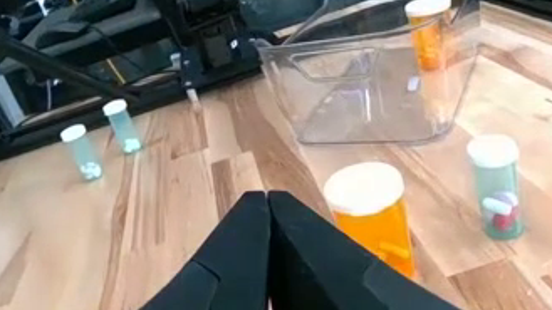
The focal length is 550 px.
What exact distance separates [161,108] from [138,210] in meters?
0.263

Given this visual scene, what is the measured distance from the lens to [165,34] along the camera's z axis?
1.075 metres

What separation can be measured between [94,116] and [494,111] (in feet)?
1.672

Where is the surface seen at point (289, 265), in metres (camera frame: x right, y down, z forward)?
(0.002, 0.016, 0.083)

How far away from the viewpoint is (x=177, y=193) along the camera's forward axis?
51.4cm

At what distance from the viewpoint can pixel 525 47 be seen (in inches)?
22.95

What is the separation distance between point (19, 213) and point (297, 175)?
315 mm

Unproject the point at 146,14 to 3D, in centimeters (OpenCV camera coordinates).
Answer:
(-26.4, -28.8, 106.9)

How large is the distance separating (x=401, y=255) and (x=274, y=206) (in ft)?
0.820

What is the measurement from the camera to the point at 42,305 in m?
0.416

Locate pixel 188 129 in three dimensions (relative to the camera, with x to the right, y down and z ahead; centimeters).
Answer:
(-10.6, -3.1, 64.2)

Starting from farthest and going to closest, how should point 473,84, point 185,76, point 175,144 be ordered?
point 185,76 → point 175,144 → point 473,84

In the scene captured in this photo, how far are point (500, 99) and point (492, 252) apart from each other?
20.4 centimetres

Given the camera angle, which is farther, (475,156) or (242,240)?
(475,156)

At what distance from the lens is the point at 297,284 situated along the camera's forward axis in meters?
0.079

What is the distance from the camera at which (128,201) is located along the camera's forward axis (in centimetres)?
52.8

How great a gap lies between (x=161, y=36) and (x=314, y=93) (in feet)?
2.193

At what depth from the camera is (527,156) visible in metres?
0.420

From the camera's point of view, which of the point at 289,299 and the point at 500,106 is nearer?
the point at 289,299

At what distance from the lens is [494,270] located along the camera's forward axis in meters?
0.334

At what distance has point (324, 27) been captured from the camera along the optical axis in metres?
0.630

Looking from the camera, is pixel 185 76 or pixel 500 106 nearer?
pixel 500 106

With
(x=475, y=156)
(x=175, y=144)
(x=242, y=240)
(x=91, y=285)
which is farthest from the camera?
(x=175, y=144)
